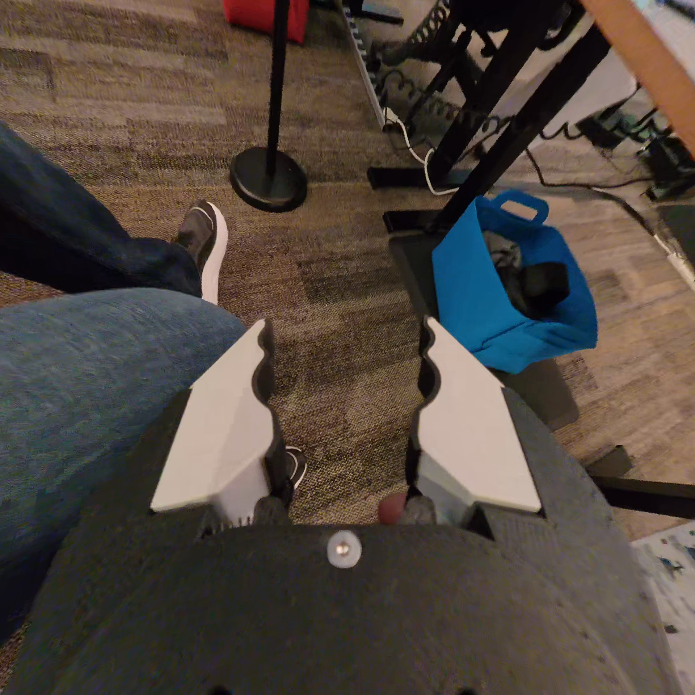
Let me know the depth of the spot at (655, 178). Roughly 72.0 inches.
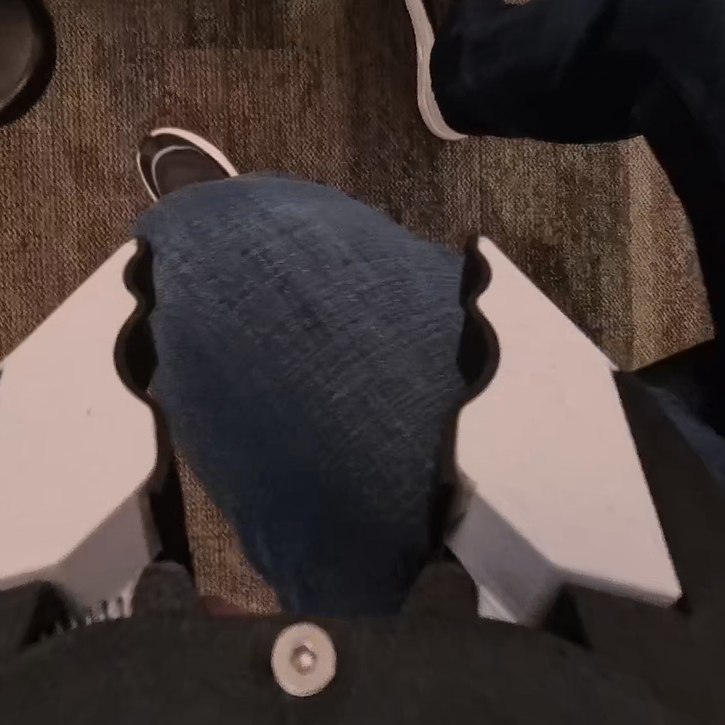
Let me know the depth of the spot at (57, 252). Roughly 27.5 inches.
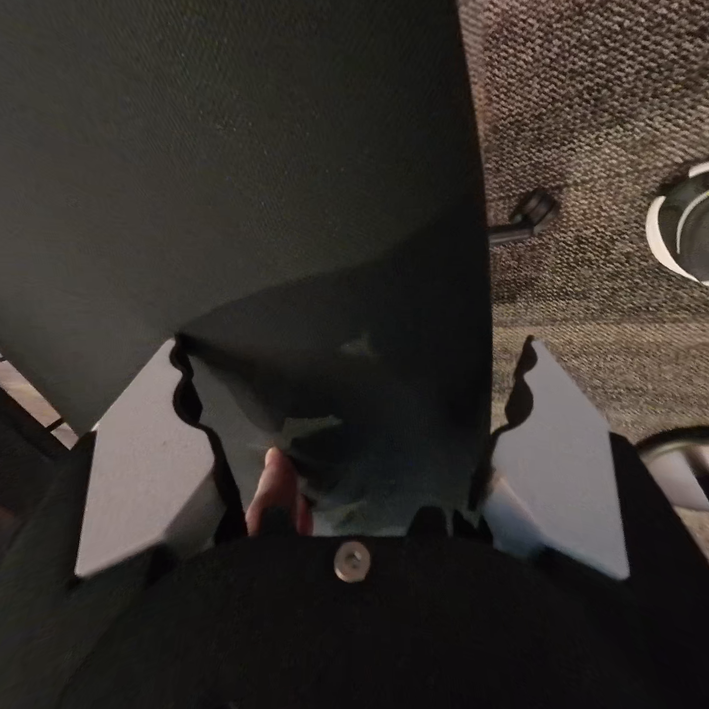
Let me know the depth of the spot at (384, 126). Roughly 3.0 inches.
